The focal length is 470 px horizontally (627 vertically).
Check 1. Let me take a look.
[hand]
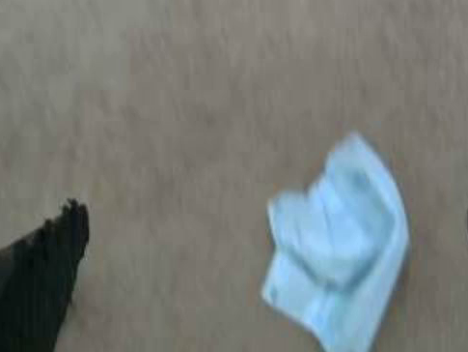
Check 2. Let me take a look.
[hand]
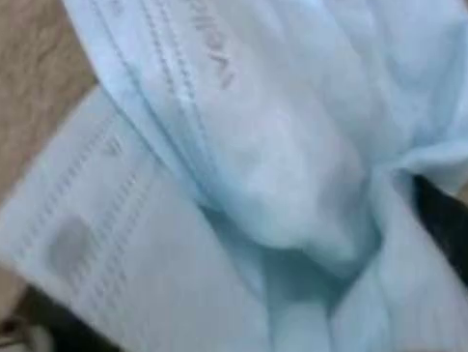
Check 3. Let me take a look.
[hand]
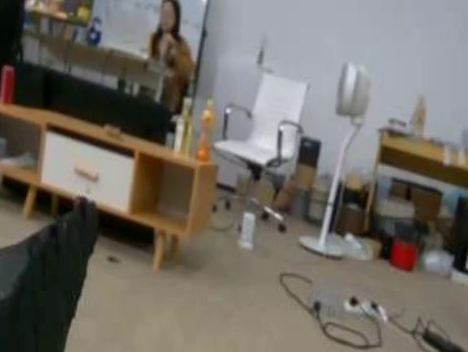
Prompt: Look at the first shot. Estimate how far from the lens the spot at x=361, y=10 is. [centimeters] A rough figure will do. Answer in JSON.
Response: {"result_cm": 40}

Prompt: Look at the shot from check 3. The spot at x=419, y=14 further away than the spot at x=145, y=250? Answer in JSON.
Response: {"result": true}

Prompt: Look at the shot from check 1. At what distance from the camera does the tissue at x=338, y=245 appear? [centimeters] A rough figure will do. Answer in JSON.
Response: {"result_cm": 34}

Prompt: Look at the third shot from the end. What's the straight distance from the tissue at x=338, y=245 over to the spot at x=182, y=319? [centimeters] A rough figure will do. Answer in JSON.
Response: {"result_cm": 13}

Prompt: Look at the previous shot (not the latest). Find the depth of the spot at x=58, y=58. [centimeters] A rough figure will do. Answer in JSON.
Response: {"result_cm": 14}

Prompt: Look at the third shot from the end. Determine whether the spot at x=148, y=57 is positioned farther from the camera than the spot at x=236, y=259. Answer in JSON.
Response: {"result": true}

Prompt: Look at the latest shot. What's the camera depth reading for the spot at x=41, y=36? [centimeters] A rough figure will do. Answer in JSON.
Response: {"result_cm": 336}

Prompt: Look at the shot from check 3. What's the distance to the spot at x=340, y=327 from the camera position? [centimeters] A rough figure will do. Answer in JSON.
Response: {"result_cm": 197}

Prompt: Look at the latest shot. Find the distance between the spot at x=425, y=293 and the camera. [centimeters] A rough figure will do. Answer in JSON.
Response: {"result_cm": 292}

